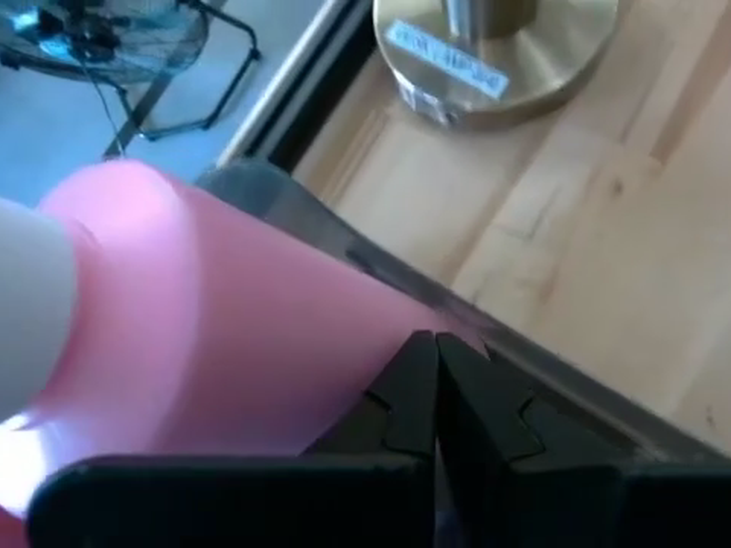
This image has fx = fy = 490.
Find the depth of pixel (620, 122).
18.3 centimetres
Find the depth of pixel (643, 148).
17.8 centimetres
Find the depth of the pink bottle near (189, 318).
6.6 centimetres
Find the depth of pixel (34, 370).
6.3 centimetres
Find the depth of pixel (37, 139).
176.2 centimetres
